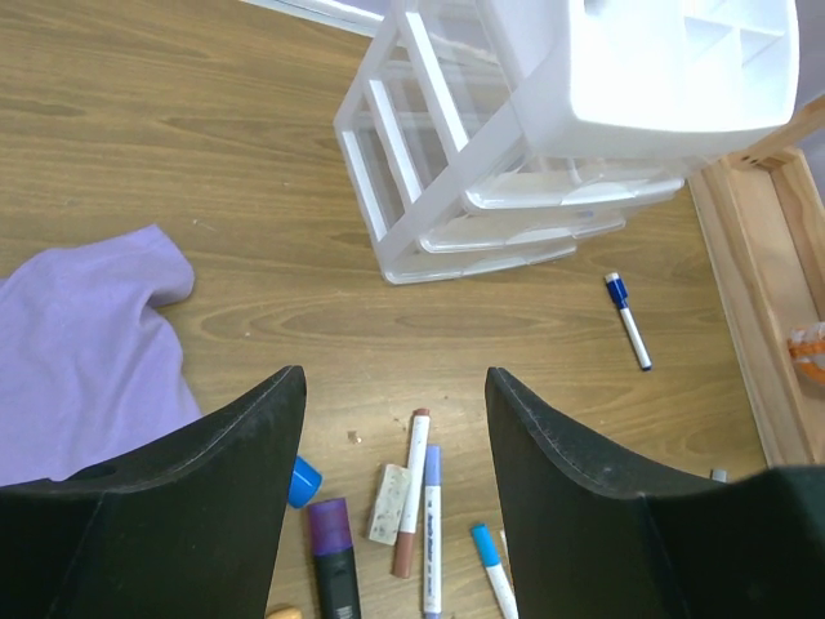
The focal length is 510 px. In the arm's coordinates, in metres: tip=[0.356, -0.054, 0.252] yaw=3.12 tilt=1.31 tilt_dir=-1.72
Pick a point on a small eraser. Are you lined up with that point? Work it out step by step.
Small eraser: at (388, 508)
Going straight down, the gripper lands at: (257, 464)
Offset right in the image ≈ 0.094 m
Offset up in the image ≈ -0.027 m
Image right, in the arm's axes = (cos(yaw), sin(yaw)) = (cos(3.12), sin(3.12)) = (-1.000, 0.022)
Image up, in the arm's axes = (-sin(yaw), cos(yaw)) = (-0.022, -1.000)
Move = offset right × image right + offset up × image up = 0.094 × (-1.000, 0.022) + (-0.027) × (-0.022, -1.000) = (-0.093, 0.029) m
New position = tip + move = (0.356, -0.054) + (-0.093, 0.029) = (0.263, -0.025) m
Distance to move = √((-0.093)² + 0.029²) = 0.097 m
Lined up (within 0.02 m)? 0.097 ≥ 0.02, so no
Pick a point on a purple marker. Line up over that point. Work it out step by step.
Purple marker: at (337, 577)
Going straight down, the gripper lands at: (257, 464)
Offset right in the image ≈ 0.057 m
Offset up in the image ≈ -0.070 m
Image right, in the arm's axes = (cos(yaw), sin(yaw)) = (cos(3.12), sin(3.12)) = (-1.000, 0.022)
Image up, in the arm's axes = (-sin(yaw), cos(yaw)) = (-0.022, -1.000)
Move = offset right × image right + offset up × image up = 0.057 × (-1.000, 0.022) + (-0.070) × (-0.022, -1.000) = (-0.055, 0.071) m
New position = tip + move = (0.356, -0.054) + (-0.055, 0.071) = (0.301, 0.017) m
Distance to move = √((-0.055)² + 0.071²) = 0.090 m
Lined up to begin with (within 0.02 m)? 0.090 ≥ 0.02, so no
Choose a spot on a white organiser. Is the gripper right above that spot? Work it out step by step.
White organiser: at (505, 129)
Going straight down, the gripper lands at: (257, 464)
Offset right in the image ≈ 0.079 m
Offset up in the image ≈ 0.159 m
Image right, in the arm's axes = (cos(yaw), sin(yaw)) = (cos(3.12), sin(3.12)) = (-1.000, 0.022)
Image up, in the arm's axes = (-sin(yaw), cos(yaw)) = (-0.022, -1.000)
Move = offset right × image right + offset up × image up = 0.079 × (-1.000, 0.022) + 0.159 × (-0.022, -1.000) = (-0.082, -0.157) m
New position = tip + move = (0.356, -0.054) + (-0.082, -0.157) = (0.274, -0.211) m
Distance to move = √((-0.082)² + (-0.157)²) = 0.177 m
Lined up (within 0.02 m)? 0.177 ≥ 0.02, so no
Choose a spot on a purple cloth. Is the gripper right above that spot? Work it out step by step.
Purple cloth: at (93, 386)
Going straight down, the gripper lands at: (257, 464)
Offset right in the image ≈ -0.101 m
Offset up in the image ≈ 0.031 m
Image right, in the arm's axes = (cos(yaw), sin(yaw)) = (cos(3.12), sin(3.12)) = (-1.000, 0.022)
Image up, in the arm's axes = (-sin(yaw), cos(yaw)) = (-0.022, -1.000)
Move = offset right × image right + offset up × image up = -0.101 × (-1.000, 0.022) + 0.031 × (-0.022, -1.000) = (0.100, -0.033) m
New position = tip + move = (0.356, -0.054) + (0.100, -0.033) = (0.456, -0.087) m
Distance to move = √(0.100² + (-0.033)²) = 0.105 m
Lined up (within 0.02 m)? 0.105 ≥ 0.02, so no
